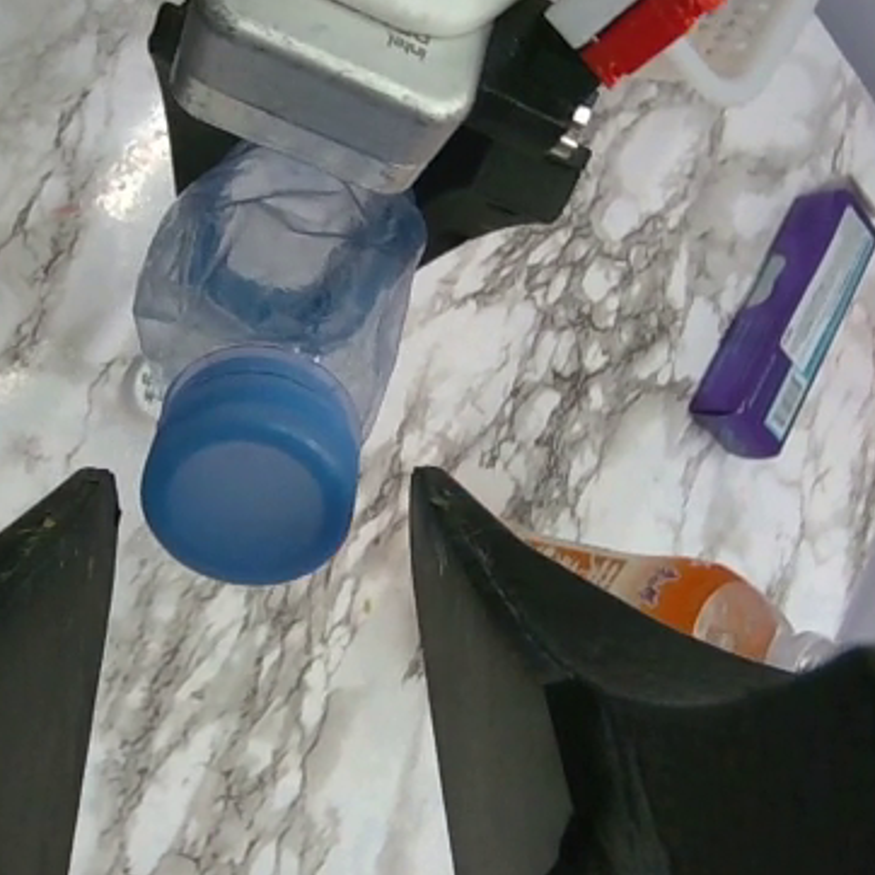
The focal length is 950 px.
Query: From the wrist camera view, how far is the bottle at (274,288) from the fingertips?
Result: 42 millimeters from the fingertips.
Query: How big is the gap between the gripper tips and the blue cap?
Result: 14 millimeters away.
